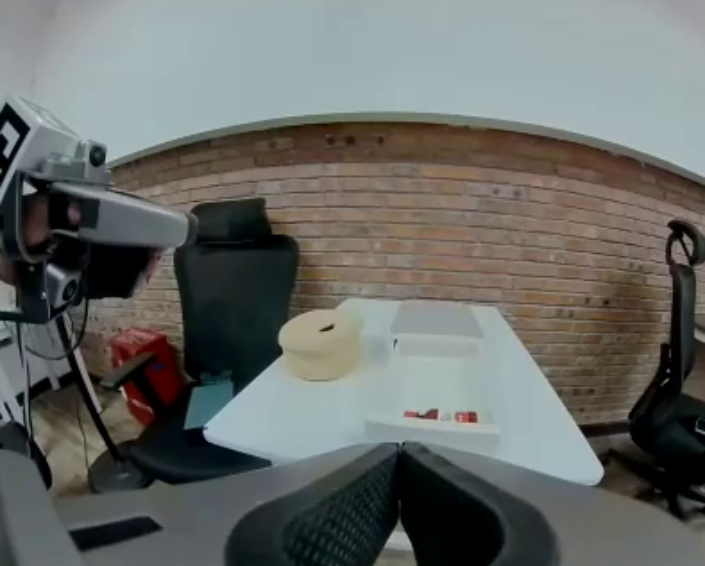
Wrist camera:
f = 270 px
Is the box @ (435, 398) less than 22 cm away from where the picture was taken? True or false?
False
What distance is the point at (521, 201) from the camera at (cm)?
About 91.9 cm from the camera.
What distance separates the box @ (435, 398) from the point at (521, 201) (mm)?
The distance is about 903 mm.
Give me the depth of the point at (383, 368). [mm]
The depth is 567 mm.
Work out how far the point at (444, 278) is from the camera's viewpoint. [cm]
Its depth is about 104.3 cm.
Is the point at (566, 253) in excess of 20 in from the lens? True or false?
True
